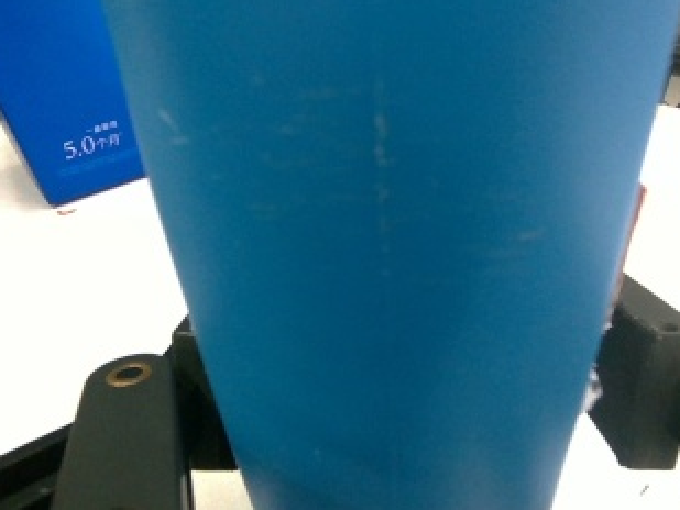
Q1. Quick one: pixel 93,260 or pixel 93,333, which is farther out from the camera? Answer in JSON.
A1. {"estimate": "pixel 93,260"}

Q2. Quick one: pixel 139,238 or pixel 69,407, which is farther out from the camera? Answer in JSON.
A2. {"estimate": "pixel 139,238"}

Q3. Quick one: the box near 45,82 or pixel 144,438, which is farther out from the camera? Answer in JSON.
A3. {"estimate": "box near 45,82"}

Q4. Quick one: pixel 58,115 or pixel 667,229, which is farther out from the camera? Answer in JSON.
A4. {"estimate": "pixel 58,115"}

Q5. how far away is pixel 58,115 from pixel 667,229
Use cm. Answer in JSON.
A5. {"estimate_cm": 33.0}

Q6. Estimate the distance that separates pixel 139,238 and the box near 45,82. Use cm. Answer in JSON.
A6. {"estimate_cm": 10.1}

